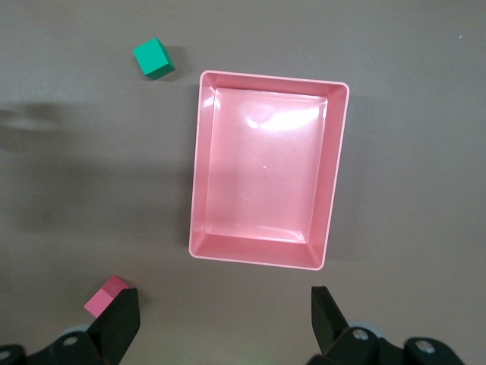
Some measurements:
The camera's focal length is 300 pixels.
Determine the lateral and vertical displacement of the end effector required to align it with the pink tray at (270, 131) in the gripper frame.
right by 0.066 m, then up by 0.114 m

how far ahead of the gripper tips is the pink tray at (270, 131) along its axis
0.428 m

